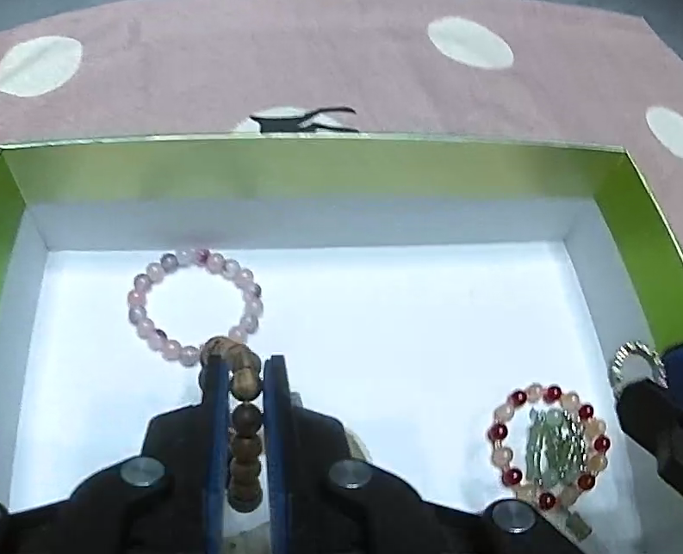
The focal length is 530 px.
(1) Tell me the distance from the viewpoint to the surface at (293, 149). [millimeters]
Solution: 193 millimeters
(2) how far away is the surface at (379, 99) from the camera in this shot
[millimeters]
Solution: 324 millimeters
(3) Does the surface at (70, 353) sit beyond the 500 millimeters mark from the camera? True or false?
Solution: False
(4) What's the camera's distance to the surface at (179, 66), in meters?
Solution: 0.314 meters
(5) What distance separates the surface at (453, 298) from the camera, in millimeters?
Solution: 249 millimeters
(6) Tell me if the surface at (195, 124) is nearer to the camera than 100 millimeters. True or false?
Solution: False
